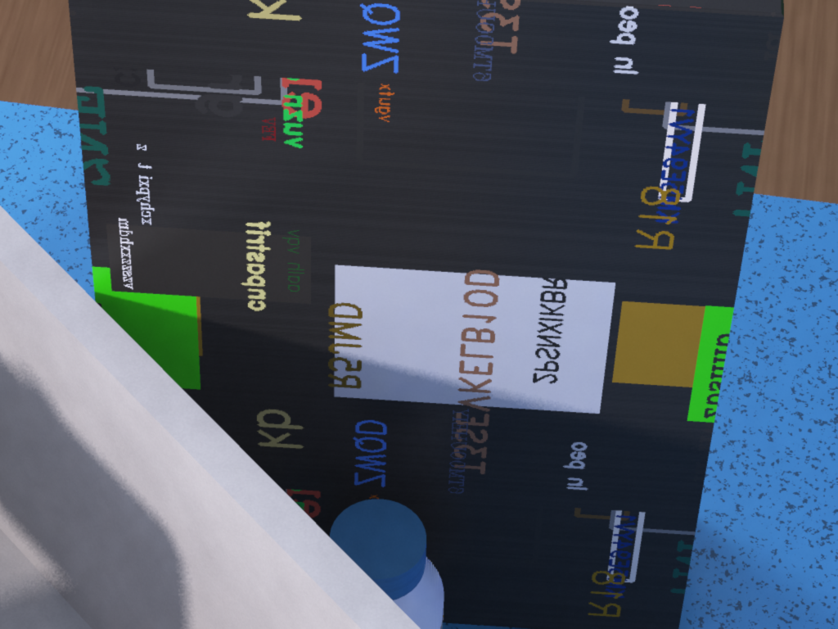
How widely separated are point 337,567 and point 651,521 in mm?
168

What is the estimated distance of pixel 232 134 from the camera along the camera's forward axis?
84.8 centimetres

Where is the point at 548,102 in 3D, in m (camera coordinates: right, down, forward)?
(0.036, -0.058, 0.830)

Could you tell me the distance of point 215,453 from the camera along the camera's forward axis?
869 mm

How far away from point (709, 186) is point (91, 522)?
24.4 centimetres

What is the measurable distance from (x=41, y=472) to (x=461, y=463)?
13.8cm

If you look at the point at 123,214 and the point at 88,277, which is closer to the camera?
the point at 123,214

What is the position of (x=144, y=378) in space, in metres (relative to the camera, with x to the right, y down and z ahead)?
(-0.080, 0.019, 0.885)

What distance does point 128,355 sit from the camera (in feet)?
2.920

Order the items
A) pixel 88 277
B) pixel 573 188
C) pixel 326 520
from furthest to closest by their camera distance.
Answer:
pixel 88 277 > pixel 326 520 > pixel 573 188

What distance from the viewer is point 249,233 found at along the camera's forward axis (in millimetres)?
881

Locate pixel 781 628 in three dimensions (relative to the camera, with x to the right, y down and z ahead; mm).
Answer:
(124, 108, 1038)

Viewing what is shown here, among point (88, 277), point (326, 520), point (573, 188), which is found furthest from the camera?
point (88, 277)

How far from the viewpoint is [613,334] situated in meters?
0.907

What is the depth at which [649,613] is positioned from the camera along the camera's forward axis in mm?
1023

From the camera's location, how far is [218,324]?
91.5 cm

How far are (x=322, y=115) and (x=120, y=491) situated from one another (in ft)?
0.518

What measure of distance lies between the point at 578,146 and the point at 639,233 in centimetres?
4.1

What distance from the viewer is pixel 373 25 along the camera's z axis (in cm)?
81.1

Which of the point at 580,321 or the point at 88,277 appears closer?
the point at 580,321

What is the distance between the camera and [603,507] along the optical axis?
0.977m

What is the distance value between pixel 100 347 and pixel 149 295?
25 mm

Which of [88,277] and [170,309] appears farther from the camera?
[88,277]
